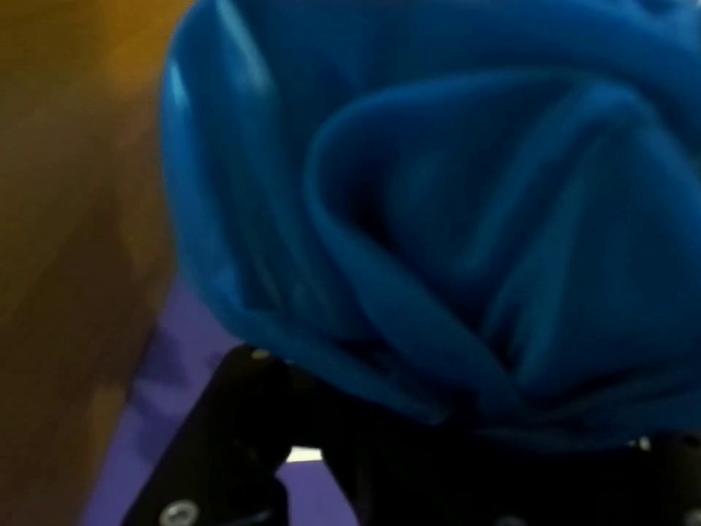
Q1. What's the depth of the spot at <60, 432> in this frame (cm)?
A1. 37.6 cm

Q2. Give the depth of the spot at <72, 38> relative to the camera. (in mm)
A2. 398 mm

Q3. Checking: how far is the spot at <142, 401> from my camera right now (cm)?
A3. 50.0 cm

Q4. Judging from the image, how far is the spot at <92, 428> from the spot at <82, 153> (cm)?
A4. 21.0 cm

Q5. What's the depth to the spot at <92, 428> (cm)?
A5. 42.5 cm

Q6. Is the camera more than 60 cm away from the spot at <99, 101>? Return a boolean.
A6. false

